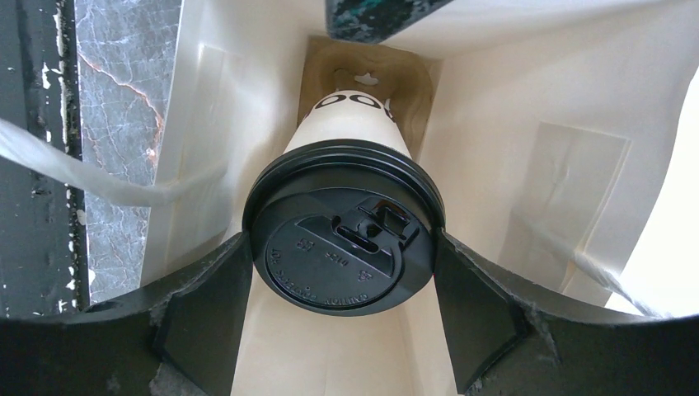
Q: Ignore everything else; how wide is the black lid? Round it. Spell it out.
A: Seven centimetres
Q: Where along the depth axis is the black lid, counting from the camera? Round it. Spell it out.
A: Thirteen centimetres
